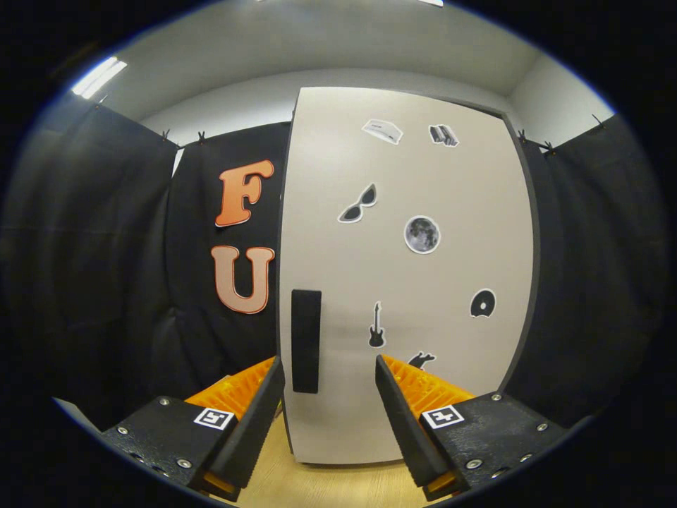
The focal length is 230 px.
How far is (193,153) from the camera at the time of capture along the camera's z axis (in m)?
1.012

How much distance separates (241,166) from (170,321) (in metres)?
0.921

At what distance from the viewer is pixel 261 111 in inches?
39.98

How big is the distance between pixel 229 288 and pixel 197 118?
134.1cm

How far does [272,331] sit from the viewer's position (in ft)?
2.837

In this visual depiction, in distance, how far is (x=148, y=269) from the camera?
0.821 metres

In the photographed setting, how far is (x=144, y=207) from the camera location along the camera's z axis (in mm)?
816

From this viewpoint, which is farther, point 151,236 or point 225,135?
point 225,135

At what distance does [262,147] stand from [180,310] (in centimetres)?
98.7

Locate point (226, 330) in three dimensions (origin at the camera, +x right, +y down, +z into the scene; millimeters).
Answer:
(-504, 390, 897)

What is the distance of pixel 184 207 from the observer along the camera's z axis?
968 mm

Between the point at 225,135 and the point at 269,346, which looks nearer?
the point at 269,346

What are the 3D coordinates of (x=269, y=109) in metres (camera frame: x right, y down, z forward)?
(-0.375, -0.939, 1.010)

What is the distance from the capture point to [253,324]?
879mm

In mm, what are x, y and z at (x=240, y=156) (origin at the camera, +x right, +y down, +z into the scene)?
(-474, -549, 965)

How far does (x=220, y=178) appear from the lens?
962mm

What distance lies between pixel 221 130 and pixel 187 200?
53.0cm

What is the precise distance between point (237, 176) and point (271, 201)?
25.7 cm

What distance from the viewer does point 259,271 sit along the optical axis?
2.882 ft

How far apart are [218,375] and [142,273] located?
681 millimetres
